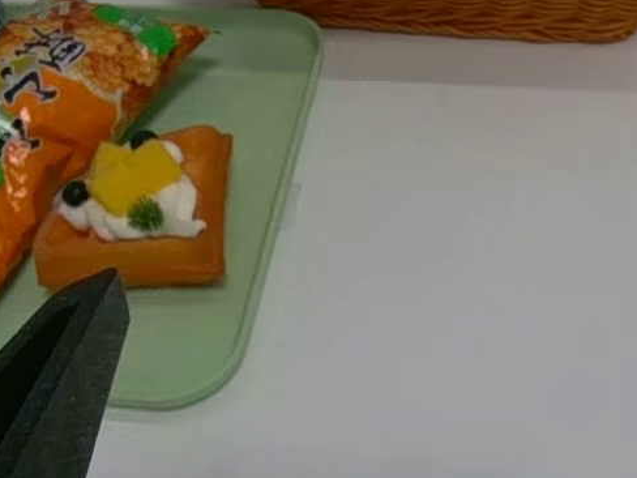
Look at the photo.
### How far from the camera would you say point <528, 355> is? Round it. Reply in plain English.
The camera is separated from point <528, 355> by 36 cm.

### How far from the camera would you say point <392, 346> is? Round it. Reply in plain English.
The camera is separated from point <392, 346> by 37 cm.

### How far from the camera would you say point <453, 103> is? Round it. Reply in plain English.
The camera is separated from point <453, 103> by 47 cm.

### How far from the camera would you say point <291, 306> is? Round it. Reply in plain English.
The camera is separated from point <291, 306> by 39 cm.

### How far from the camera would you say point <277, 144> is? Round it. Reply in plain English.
The camera is separated from point <277, 144> by 46 cm.

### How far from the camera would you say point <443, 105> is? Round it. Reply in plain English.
The camera is separated from point <443, 105> by 47 cm.

